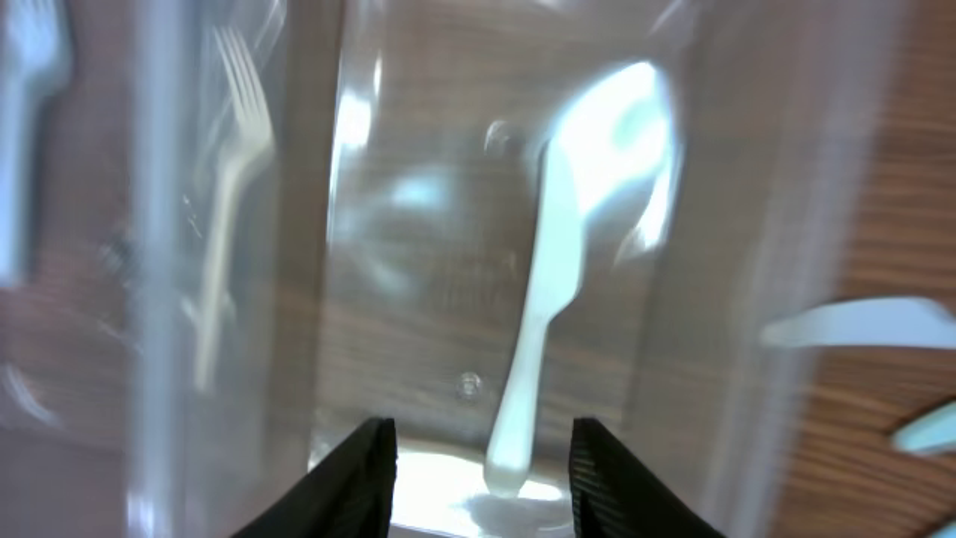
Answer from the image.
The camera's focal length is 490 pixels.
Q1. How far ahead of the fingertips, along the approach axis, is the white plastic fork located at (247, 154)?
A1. 15.8 centimetres more.

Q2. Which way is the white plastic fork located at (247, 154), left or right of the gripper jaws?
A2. It's left for the white plastic fork located at (247, 154).

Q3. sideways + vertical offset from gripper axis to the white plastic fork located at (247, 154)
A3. The in-plane displacement from the gripper axis to the white plastic fork located at (247, 154) amounts to 10.8 centimetres to the left and 2.5 centimetres up.

